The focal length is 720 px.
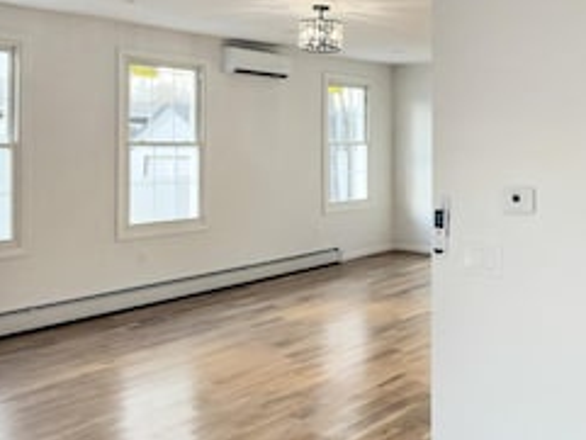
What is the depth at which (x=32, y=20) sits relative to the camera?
572 cm

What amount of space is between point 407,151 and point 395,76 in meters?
0.97

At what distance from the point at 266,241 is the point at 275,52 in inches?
75.1

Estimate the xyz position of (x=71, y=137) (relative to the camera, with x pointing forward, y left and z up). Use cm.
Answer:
(603, 163, 64)

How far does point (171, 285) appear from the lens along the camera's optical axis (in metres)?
6.77

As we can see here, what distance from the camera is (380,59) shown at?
8.44 m

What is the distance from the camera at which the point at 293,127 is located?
306 inches

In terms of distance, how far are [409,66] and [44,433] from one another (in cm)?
655

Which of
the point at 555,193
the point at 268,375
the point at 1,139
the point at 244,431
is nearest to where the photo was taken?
the point at 555,193

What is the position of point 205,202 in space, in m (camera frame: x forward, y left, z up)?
(6.97, 0.75, 0.16)

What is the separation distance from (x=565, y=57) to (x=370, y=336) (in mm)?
3503

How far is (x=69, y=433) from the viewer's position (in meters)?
3.74

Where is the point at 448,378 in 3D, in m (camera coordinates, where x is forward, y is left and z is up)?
(2.37, -0.53, -0.53)

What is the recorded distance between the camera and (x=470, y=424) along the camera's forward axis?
2.32 m

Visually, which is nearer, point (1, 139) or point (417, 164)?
point (1, 139)

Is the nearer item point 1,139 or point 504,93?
point 504,93

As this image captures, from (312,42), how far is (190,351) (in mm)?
2225

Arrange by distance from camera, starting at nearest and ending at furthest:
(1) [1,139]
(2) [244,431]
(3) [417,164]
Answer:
(2) [244,431] → (1) [1,139] → (3) [417,164]

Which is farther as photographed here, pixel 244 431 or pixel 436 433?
pixel 244 431

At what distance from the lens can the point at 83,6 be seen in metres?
5.48

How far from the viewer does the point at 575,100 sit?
2.00 meters

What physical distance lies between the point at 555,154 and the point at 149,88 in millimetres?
5002

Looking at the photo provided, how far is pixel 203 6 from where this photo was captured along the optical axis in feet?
17.3
